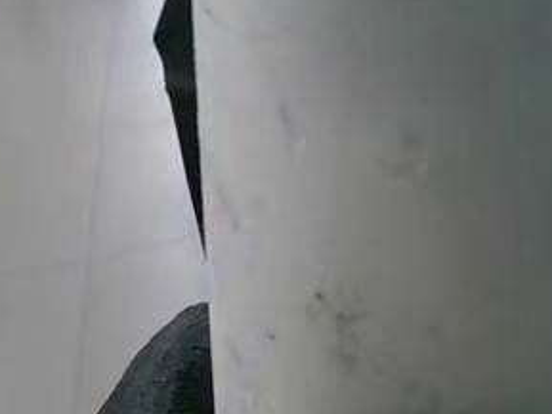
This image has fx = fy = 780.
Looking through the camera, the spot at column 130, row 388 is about 72 millimetres away.
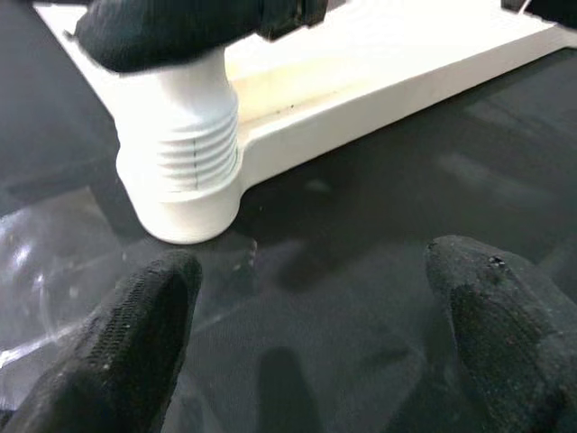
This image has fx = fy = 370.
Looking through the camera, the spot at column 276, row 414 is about 133 millimetres away.
